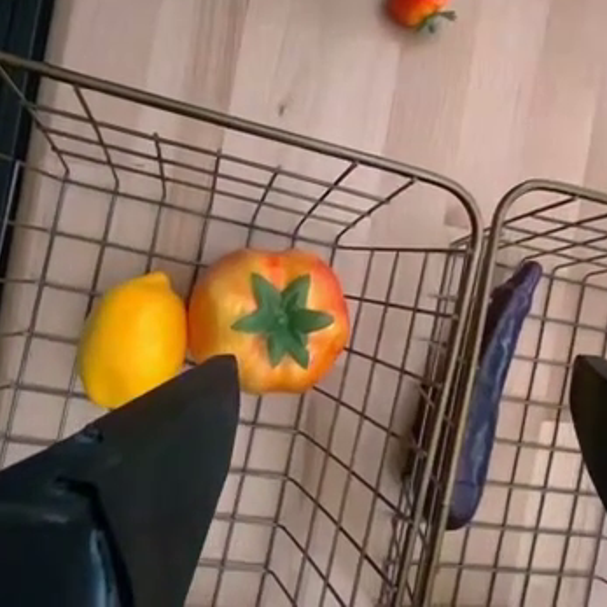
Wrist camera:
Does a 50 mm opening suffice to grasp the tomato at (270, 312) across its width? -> no
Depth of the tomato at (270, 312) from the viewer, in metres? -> 0.272
